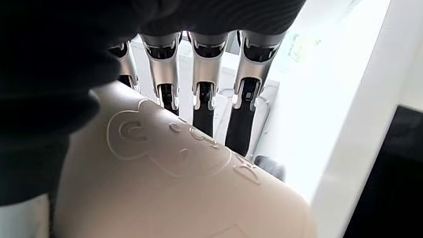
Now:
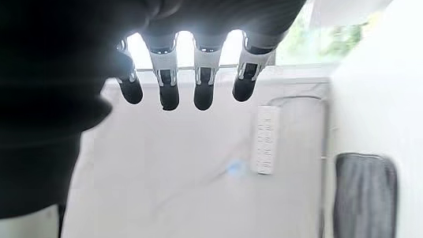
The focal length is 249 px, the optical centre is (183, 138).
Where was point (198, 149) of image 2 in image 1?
hidden
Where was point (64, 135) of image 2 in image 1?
on the gripper
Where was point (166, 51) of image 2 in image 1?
on the gripper
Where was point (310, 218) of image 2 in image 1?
hidden
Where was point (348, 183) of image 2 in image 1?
hidden
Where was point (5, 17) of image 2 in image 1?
on the gripper
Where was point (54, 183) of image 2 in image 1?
on the gripper
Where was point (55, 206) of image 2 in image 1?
on the gripper
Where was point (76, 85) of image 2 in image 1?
on the gripper
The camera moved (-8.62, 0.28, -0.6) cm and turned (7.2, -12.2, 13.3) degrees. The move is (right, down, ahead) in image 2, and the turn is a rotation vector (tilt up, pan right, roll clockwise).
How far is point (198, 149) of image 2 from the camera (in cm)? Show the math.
Match in image 1: hidden, so can't triangulate
Depth by eye ≈ 90.4 cm
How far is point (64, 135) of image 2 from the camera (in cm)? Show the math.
Match in image 1: it moves with the camera, so can't triangulate
Depth by eye ≈ 5.8 cm
